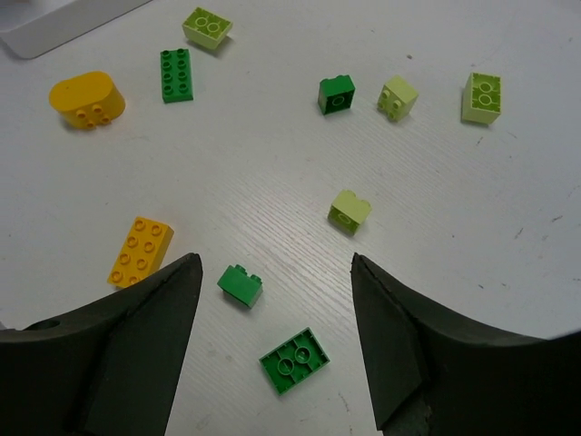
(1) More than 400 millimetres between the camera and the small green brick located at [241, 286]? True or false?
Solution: False.
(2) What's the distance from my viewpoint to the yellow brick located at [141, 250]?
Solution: From where the picture was taken, the yellow brick located at [141, 250] is about 31.3 centimetres away.
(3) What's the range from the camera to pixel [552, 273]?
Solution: Measured from the camera, pixel [552, 273] is 32.9 centimetres away.
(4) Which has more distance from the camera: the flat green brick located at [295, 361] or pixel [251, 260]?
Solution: Of pixel [251, 260] and the flat green brick located at [295, 361], the camera is farther from pixel [251, 260].
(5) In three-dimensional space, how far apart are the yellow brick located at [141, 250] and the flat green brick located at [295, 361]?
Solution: Between the yellow brick located at [141, 250] and the flat green brick located at [295, 361], the distance is 16.4 centimetres.
